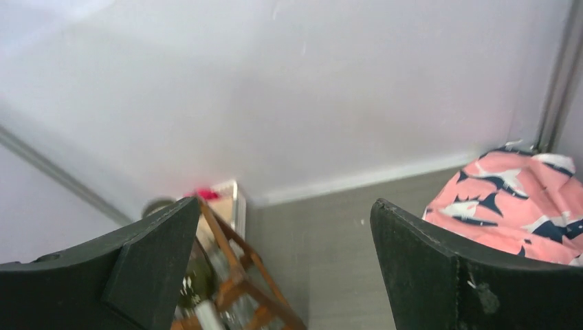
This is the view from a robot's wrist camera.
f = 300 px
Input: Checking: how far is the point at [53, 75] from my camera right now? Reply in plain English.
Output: That's 0.621 m.
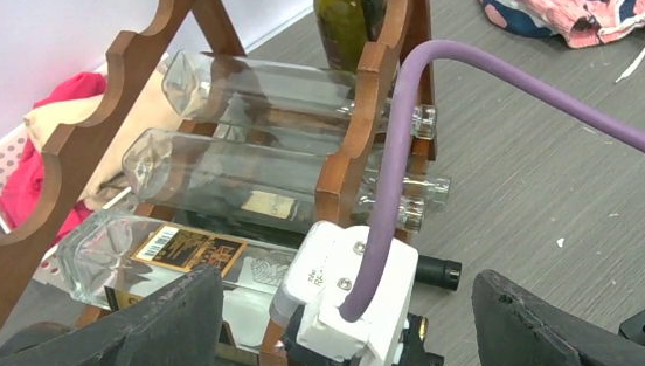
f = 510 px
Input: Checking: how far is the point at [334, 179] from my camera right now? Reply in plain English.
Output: That's 0.293 m.
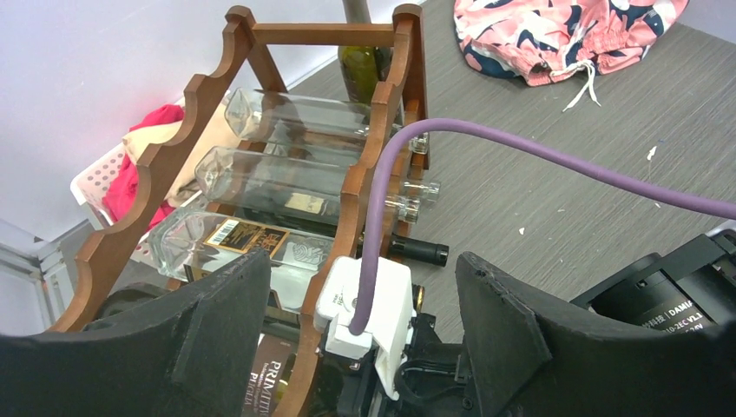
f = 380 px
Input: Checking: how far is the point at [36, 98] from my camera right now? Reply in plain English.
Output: That's 0.537 m.
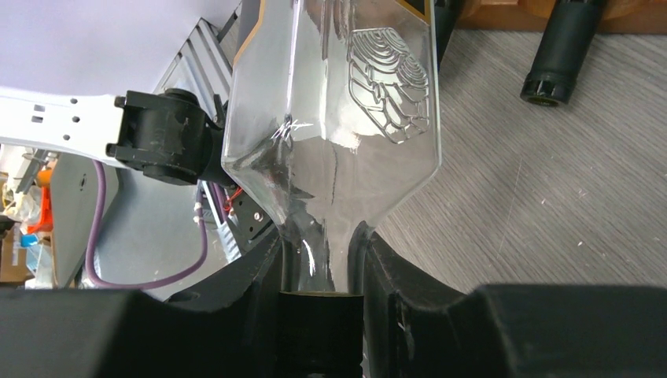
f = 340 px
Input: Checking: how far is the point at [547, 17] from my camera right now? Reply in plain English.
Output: That's 0.235 m.
